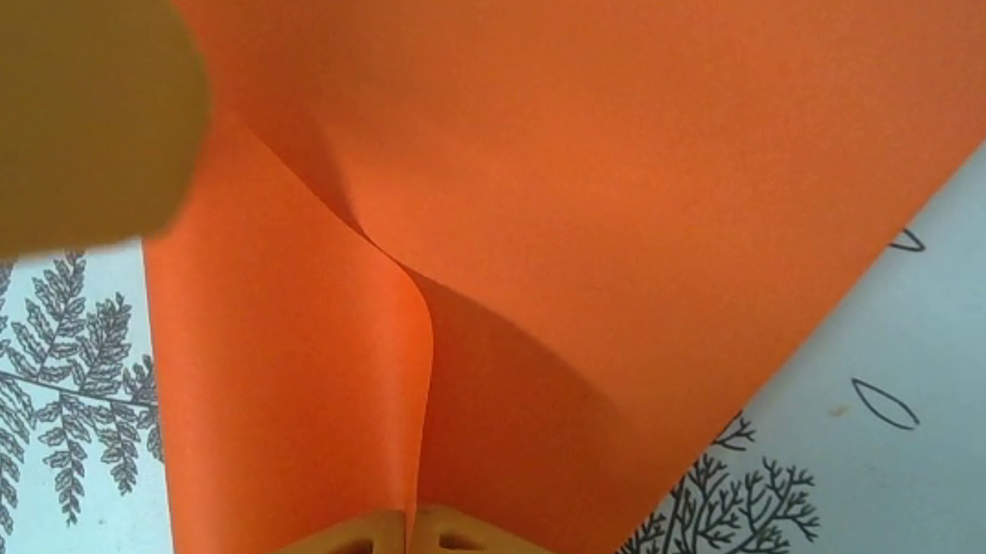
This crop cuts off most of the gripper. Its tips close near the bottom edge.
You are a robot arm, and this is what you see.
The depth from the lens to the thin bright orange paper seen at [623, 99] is 87 mm.
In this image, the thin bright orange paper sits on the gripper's right.
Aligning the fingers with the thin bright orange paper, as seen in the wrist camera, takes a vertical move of 53 mm up.
